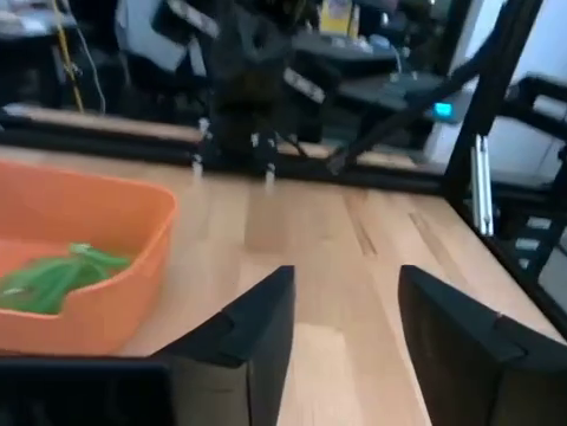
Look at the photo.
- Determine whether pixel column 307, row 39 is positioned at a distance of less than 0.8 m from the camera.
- No.
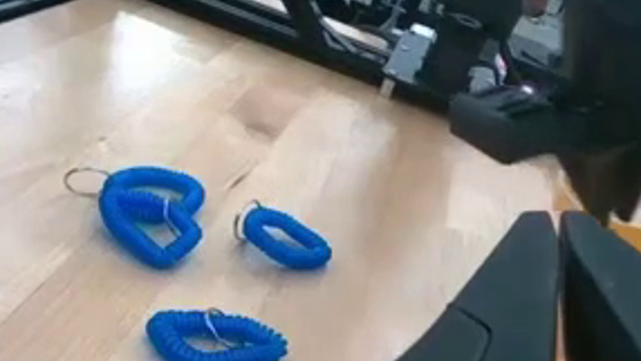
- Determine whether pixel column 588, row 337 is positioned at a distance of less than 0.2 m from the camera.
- Yes.
